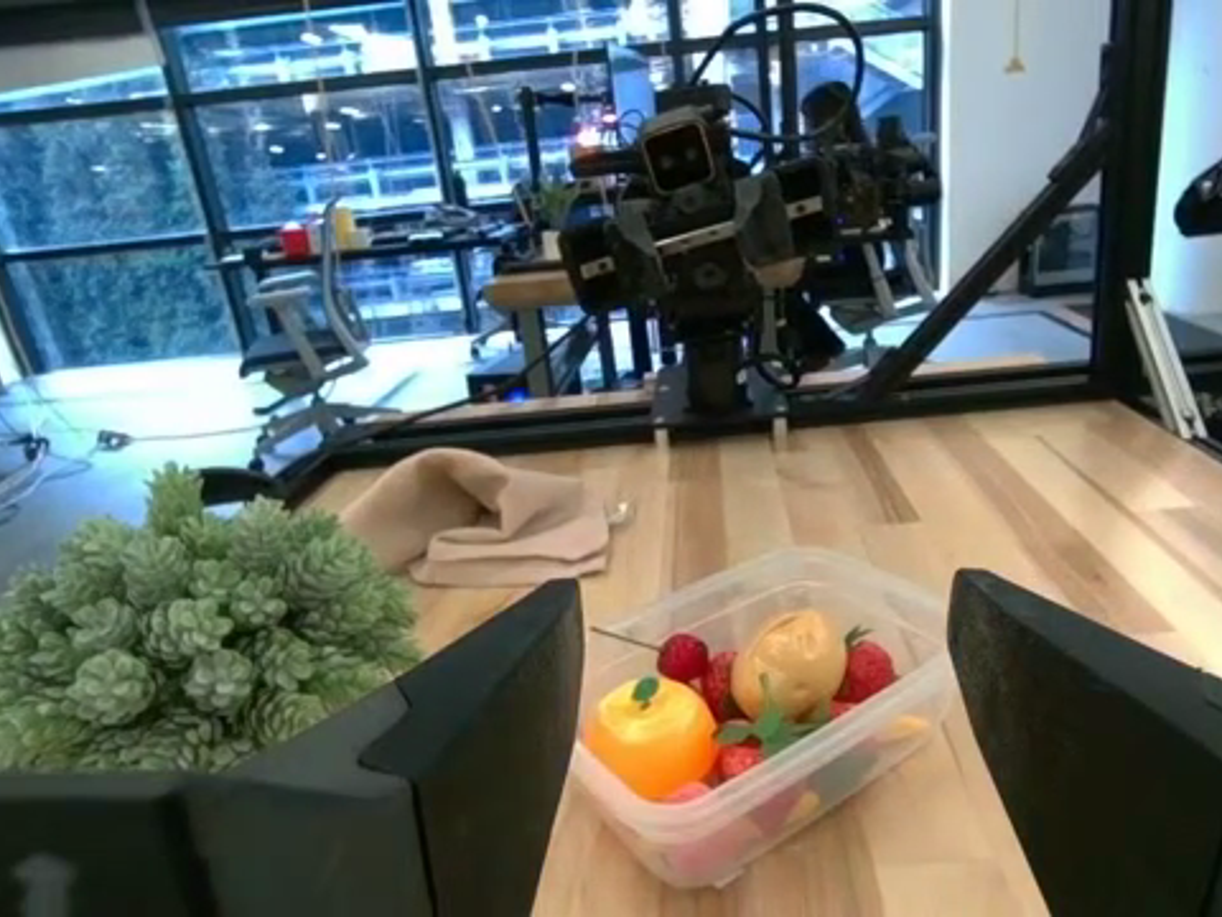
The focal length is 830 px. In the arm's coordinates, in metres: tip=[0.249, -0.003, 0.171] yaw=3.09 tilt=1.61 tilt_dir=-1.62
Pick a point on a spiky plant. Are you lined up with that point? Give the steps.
Spiky plant: at (210, 627)
Where the gripper would land if lowered straight down: below the picture
Error right in the picture ≈ -0.172 m
Error up in the picture ≈ 0.139 m
Picture right, in the arm's axes = (cos(yaw), sin(yaw)) = (cos(3.09), sin(3.09)) = (-0.999, 0.052)
Picture up, in the arm's axes = (-sin(yaw), cos(yaw)) = (-0.052, -0.999)
Move = error right × picture right + error up × picture up = -0.172 × (-0.999, 0.052) + 0.139 × (-0.052, -0.999) = (0.165, -0.148) m
Target = tip + move = (0.249, -0.003) + (0.165, -0.148) = (0.414, -0.151) m
Distance to move = √(0.165² + (-0.148)²) = 0.222 m
Lined up (within 0.02 m)? 0.222 ≥ 0.02, so no
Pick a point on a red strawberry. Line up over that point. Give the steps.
Red strawberry: at (686, 661)
Where the gripper would land if lowered straight down: below the picture
Error right in the picture ≈ -0.022 m
Error up in the picture ≈ 0.211 m
Picture right, in the arm's axes = (cos(yaw), sin(yaw)) = (cos(3.09), sin(3.09)) = (-0.999, 0.052)
Picture up, in the arm's axes = (-sin(yaw), cos(yaw)) = (-0.052, -0.999)
Move = error right × picture right + error up × picture up = -0.022 × (-0.999, 0.052) + 0.211 × (-0.052, -0.999) = (0.011, -0.212) m
Target = tip + move = (0.249, -0.003) + (0.011, -0.212) = (0.260, -0.215) m
Distance to move = √(0.011² + (-0.212)²) = 0.212 m
Lined up before moving (within 0.02 m)? 0.212 ≥ 0.02, so no
